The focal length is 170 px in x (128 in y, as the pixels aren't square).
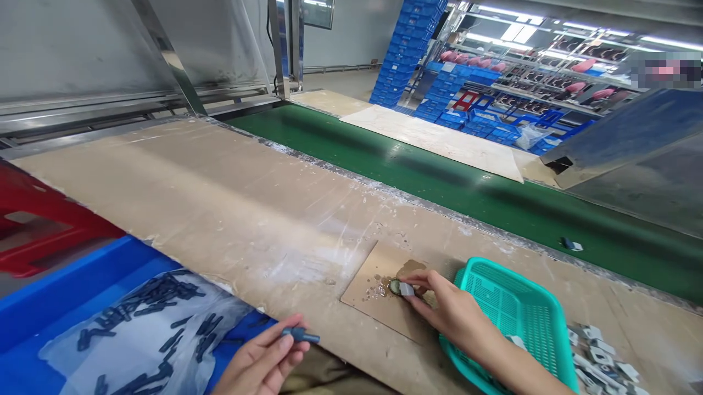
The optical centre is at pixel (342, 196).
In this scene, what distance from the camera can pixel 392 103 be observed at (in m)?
2.723

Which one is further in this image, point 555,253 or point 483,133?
point 483,133

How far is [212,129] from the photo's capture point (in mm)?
552

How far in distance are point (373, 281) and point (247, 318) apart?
0.337m

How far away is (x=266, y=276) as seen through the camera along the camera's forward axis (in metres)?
0.287

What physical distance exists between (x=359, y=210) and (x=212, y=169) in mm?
382

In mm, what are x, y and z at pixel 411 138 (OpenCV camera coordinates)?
(307, -342, 772)

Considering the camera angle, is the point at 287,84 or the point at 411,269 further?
the point at 287,84

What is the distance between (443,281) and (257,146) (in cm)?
60.6

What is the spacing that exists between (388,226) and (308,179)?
25.6 cm

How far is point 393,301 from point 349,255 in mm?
117

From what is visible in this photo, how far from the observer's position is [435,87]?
2326mm

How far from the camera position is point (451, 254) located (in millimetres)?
379

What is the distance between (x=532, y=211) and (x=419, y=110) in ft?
9.349

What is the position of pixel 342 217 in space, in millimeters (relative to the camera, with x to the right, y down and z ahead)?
(2, 60, 399)

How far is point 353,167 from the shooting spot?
21.26 inches

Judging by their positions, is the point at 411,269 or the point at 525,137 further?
the point at 525,137

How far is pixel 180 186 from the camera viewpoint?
379mm

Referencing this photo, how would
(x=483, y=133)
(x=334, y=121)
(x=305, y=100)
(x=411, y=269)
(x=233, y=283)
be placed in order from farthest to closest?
(x=483, y=133) → (x=305, y=100) → (x=334, y=121) → (x=411, y=269) → (x=233, y=283)

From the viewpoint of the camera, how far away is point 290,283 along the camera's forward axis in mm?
287

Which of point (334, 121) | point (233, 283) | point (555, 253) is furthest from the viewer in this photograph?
point (334, 121)

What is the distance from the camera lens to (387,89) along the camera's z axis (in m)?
2.534

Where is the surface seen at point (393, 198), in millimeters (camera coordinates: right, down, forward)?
(138, 3, 470)
